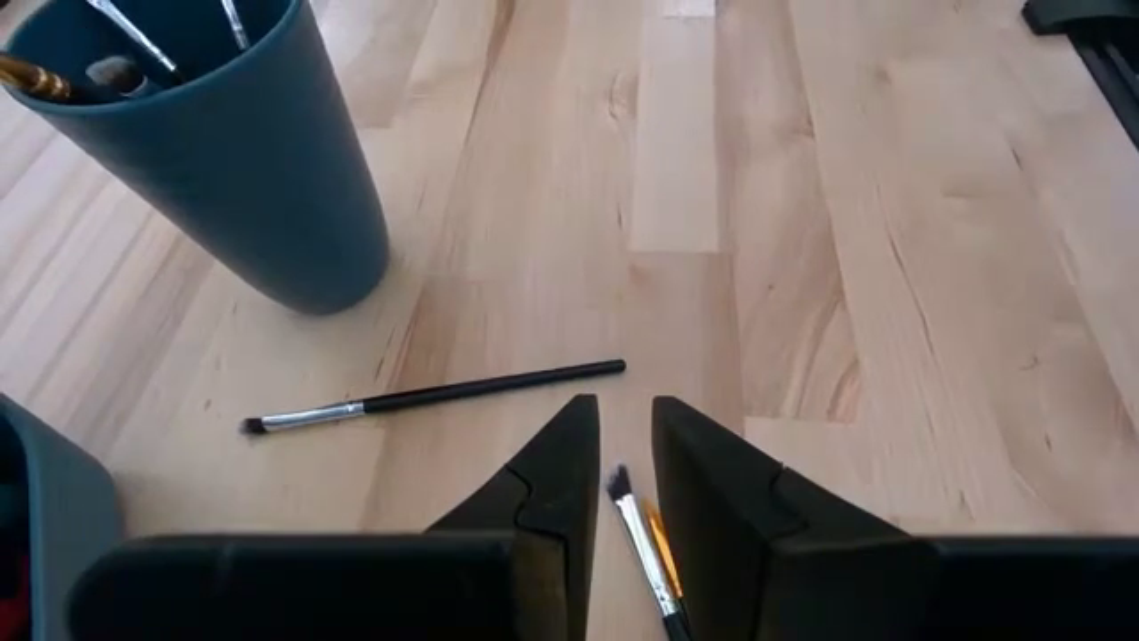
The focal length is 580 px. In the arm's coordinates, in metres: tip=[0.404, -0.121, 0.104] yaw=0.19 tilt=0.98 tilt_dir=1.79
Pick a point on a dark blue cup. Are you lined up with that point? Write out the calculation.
Dark blue cup: pixel (214, 161)
Where the gripper would land if lowered vertically: (620, 568)
Error right in the picture ≈ -0.121 m
Error up in the picture ≈ 0.095 m
Picture right, in the arm's axes = (cos(yaw), sin(yaw)) = (cos(0.19), sin(0.19)) = (0.982, 0.189)
Picture up, in the arm's axes = (-sin(yaw), cos(yaw)) = (-0.189, 0.982)
Move = error right · picture right + error up · picture up = -0.121 · (0.982, 0.189) + 0.095 · (-0.189, 0.982) = (-0.137, 0.070) m
Target = tip + move = (0.404, -0.121) + (-0.137, 0.070) = (0.267, -0.051) m
Distance to move = √((-0.137)² + 0.070²) = 0.154 m
Lined up (within 0.02 m)? 0.154 ≥ 0.02, so no
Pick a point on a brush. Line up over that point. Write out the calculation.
Brush: pixel (436, 394)
Where the gripper would land if lowered vertically: (620, 568)
Error right in the picture ≈ -0.072 m
Error up in the picture ≈ 0.067 m
Picture right, in the arm's axes = (cos(yaw), sin(yaw)) = (cos(0.19), sin(0.19)) = (0.982, 0.189)
Picture up, in the arm's axes = (-sin(yaw), cos(yaw)) = (-0.189, 0.982)
Move = error right · picture right + error up · picture up = -0.072 · (0.982, 0.189) + 0.067 · (-0.189, 0.982) = (-0.083, 0.052) m
Target = tip + move = (0.404, -0.121) + (-0.083, 0.052) = (0.321, -0.069) m
Distance to move = √((-0.083)² + 0.052²) = 0.098 m
Lined up to begin with (within 0.02 m)? 0.098 ≥ 0.02, so no
